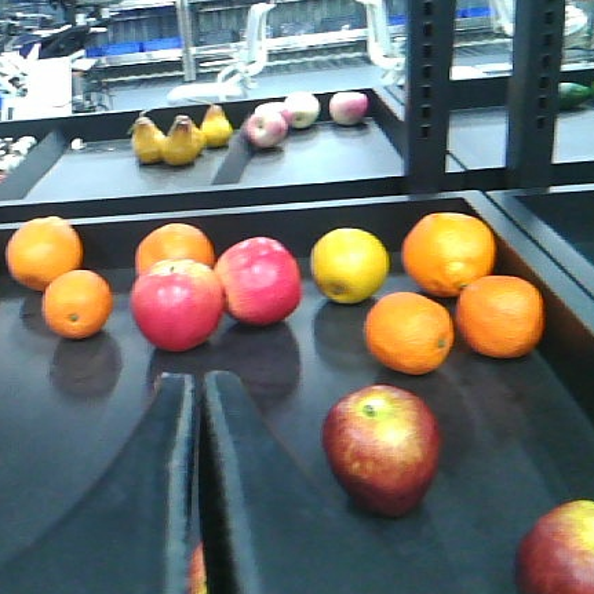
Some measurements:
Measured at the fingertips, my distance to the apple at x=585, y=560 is 31cm.
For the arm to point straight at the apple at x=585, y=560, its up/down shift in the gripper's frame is 19cm down.
